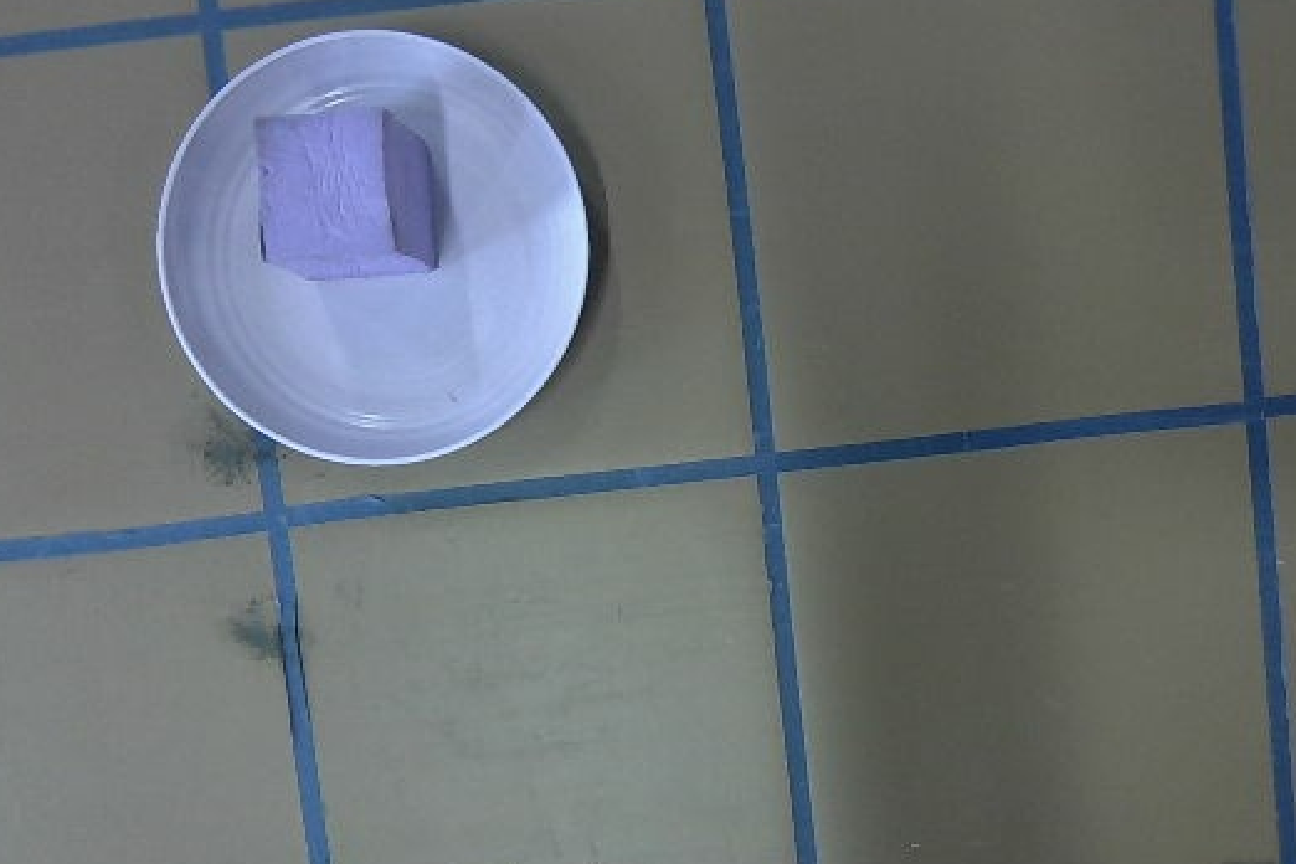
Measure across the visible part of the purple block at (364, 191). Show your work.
Actual span ≈ 7.5 cm
Edges: (262, 197), (430, 188)
Span in pixels = √((430 - 262)² + (197 - 188)²) = 168 px
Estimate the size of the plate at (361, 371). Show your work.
Actual span ≈ 19.7 cm
Edges: (372, 31), (372, 463)
Span in pixels = 463 - 31 = 432 px
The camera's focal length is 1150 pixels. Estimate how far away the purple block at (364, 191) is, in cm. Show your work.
Depth = focal length · actual span / span in pixels = 1150 · 7.5 / 168 = 51.3 cm
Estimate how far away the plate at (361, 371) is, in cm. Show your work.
Depth = focal length · actual span / span in pixels = 1150 · 19.7 / 432 = 52.4 cm
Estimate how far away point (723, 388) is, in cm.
55.5
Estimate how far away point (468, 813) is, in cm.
56.6
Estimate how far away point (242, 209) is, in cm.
53.9
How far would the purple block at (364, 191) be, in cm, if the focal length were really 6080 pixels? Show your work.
Depth = focal length · actual span / span in pixels = 6080 · 7.5 / 168 = 271.4 cm
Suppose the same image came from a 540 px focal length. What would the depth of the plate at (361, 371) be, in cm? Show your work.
Depth = focal length · actual span / span in pixels = 540 · 19.7 / 432 = 24.6 cm
